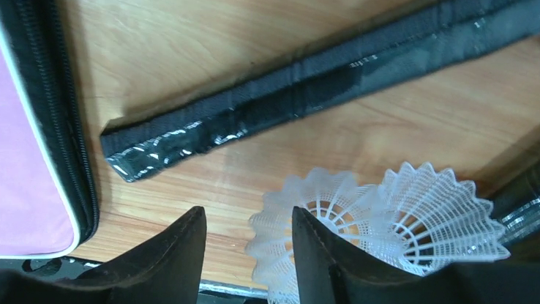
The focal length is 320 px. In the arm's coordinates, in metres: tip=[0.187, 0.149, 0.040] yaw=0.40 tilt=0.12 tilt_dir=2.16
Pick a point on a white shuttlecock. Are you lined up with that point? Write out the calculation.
White shuttlecock: at (445, 227)
Going straight down, the gripper lands at: (239, 170)
Error right in the picture ≈ 0.110 m
Error up in the picture ≈ -0.023 m
Picture right, in the arm's axes = (cos(yaw), sin(yaw)) = (cos(0.40), sin(0.40)) = (0.921, 0.389)
Picture up, in the arm's axes = (-sin(yaw), cos(yaw)) = (-0.389, 0.921)
Move = error right · picture right + error up · picture up = 0.110 · (0.921, 0.389) + (-0.023) · (-0.389, 0.921) = (0.110, 0.022) m
Goal = tip + move = (0.187, 0.149) + (0.110, 0.022) = (0.297, 0.171) m
Distance to move = √(0.110² + 0.022²) = 0.112 m
Lined up (within 0.02 m)? 0.112 ≥ 0.02, so no
